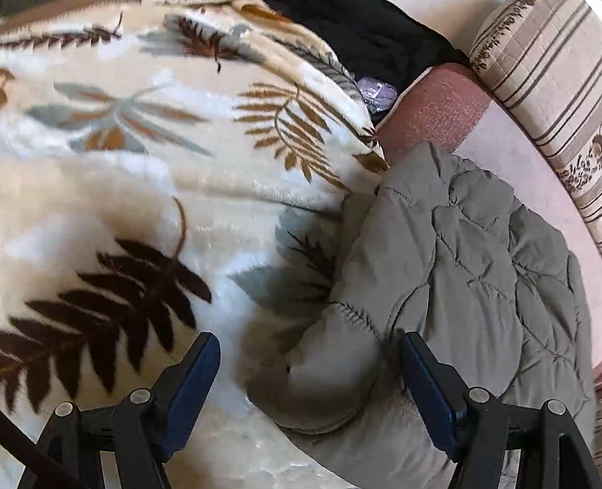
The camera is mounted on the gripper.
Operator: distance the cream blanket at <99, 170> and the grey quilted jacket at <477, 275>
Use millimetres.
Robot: 239 millimetres
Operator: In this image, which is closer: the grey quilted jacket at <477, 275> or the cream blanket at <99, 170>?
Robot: the cream blanket
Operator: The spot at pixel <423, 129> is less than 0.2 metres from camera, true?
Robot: no
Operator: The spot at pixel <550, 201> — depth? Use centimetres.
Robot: 33.6 centimetres
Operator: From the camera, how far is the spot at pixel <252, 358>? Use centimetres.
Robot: 14.9 centimetres
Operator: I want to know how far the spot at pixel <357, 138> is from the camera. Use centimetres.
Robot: 34.5 centimetres
